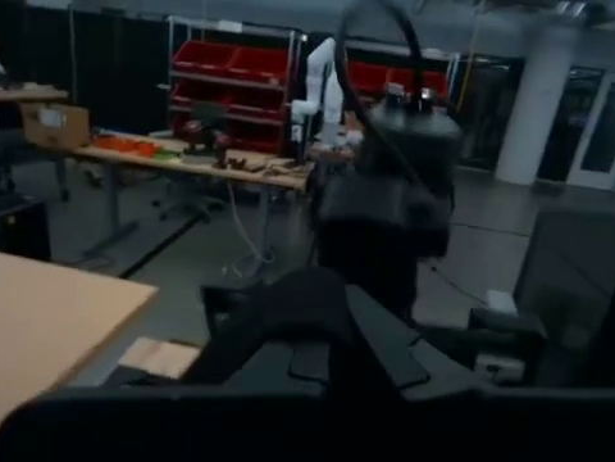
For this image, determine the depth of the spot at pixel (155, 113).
383.8 cm
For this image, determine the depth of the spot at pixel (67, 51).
385.4 cm
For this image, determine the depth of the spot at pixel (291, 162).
305.5 cm
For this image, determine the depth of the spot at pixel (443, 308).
281.5 cm
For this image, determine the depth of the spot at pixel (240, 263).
312.8 cm
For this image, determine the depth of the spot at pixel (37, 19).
386.6 cm
